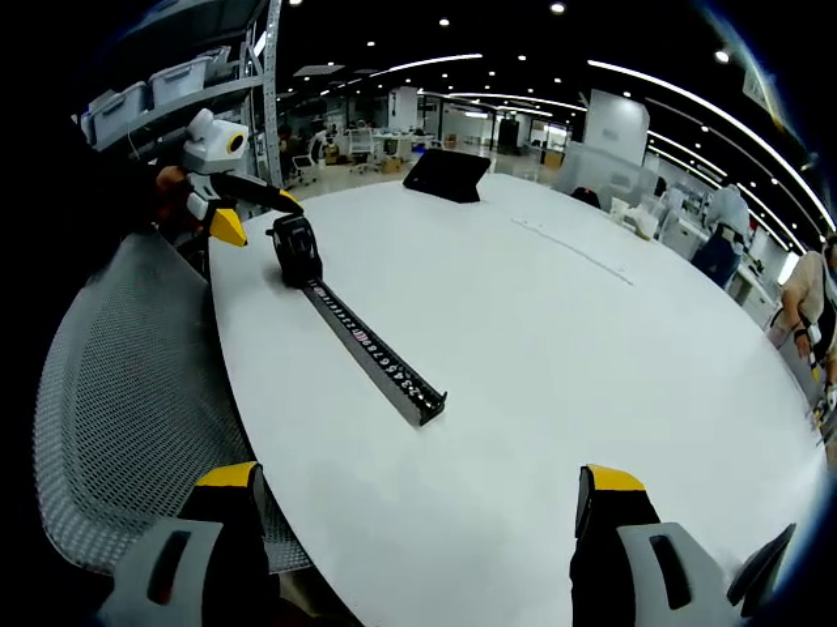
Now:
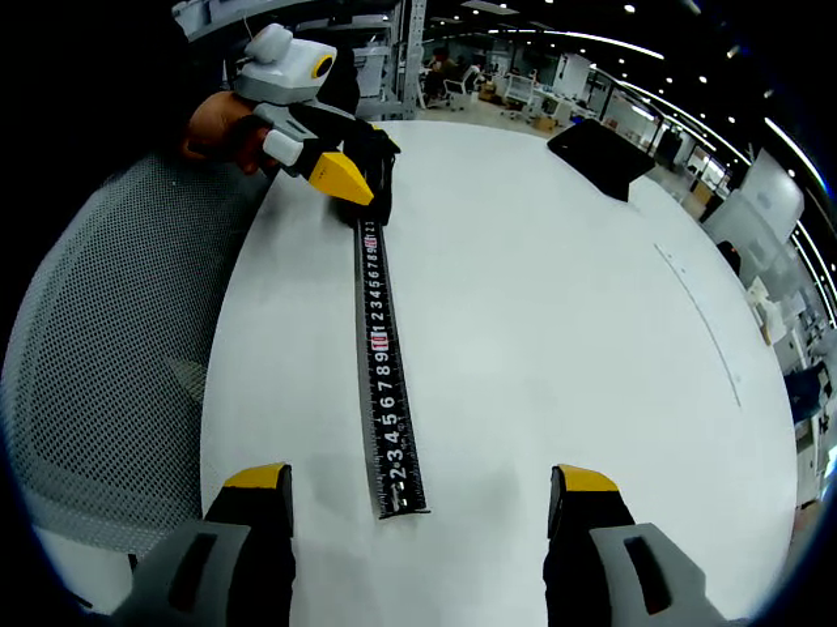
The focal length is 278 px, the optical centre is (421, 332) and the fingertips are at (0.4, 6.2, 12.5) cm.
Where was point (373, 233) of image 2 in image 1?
[317, 285]
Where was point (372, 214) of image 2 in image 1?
[308, 274]
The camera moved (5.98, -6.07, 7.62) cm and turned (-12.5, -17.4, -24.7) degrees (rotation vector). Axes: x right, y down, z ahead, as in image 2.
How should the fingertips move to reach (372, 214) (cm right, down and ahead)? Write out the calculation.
Match in image 1: (308, 274)
Lens distortion: small
With the camera's turn undone = (308, 274) rotated by (12.5, 17.4, 24.7) degrees = (438, 187)
Parallax in x = 438 − 372 = 66 px
Pixels from centre = 438 − 421 = 17 px
Depth = (focal length × move right − pixels from centre × move ahead) ÷ parallax = (278 × 5.98 − 17 × 7.62) ÷ 66 = (1662.44 − 129.54) ÷ 66 = 1532.9 ÷ 66 = 23.2 cm
Right of the camera ≈ -4.4 cm
Down from the camera ≈ -10.6 cm
Offset = (right, down, depth) − fingertips = (-4.4, -10.6, 23.2) − (0.4, 6.2, 12.5) = (-4.8, -16.8, 10.7) cm
Between the fingers? no
